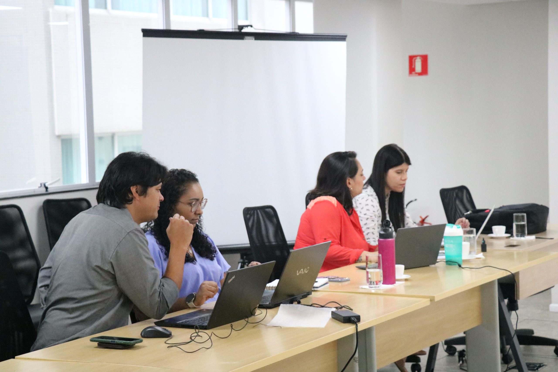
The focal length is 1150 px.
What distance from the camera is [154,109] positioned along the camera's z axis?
763cm

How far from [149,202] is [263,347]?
3.23 feet

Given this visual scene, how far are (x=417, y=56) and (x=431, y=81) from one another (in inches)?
11.8

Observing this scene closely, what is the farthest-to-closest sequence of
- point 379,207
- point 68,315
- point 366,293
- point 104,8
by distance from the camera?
1. point 104,8
2. point 379,207
3. point 366,293
4. point 68,315

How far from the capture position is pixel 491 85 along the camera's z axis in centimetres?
1192

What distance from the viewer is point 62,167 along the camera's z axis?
319 inches

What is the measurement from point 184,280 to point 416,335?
98cm

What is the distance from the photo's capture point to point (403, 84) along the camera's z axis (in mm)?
12261

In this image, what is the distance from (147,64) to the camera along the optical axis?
760cm

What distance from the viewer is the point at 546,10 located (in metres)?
11.3

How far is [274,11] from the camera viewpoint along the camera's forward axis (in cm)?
1040

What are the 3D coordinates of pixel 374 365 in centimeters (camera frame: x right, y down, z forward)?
(33, 62, 400)

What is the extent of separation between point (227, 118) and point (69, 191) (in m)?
1.22

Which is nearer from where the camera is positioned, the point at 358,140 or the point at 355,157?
the point at 355,157

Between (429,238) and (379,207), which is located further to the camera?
(379,207)

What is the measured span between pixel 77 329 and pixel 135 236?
1.20 feet

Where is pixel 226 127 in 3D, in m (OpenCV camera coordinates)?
(-0.37, -0.41, 8.03)

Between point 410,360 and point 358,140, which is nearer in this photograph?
point 410,360

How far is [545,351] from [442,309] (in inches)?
104

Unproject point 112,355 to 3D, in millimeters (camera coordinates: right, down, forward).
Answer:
(-477, 484, 3284)

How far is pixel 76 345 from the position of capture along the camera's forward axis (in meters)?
3.51

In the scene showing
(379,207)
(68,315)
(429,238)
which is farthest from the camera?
(379,207)

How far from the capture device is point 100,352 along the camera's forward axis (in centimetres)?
334
